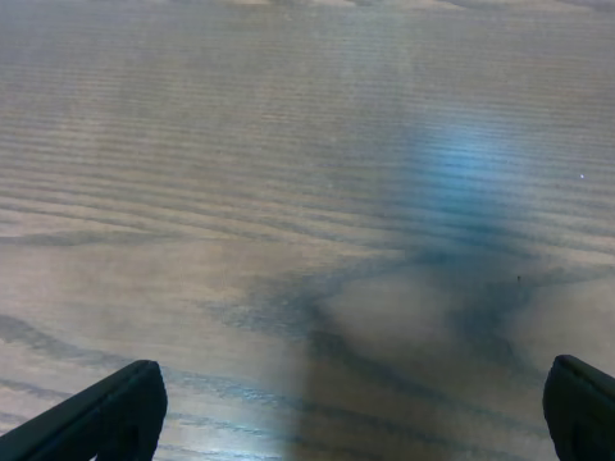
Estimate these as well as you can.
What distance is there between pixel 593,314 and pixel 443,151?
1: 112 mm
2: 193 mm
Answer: 1
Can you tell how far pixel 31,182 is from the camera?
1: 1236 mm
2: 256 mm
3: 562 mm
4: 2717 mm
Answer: 2
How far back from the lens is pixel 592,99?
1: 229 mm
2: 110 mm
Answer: 1
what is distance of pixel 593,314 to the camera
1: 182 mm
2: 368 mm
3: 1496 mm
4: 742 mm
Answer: 1
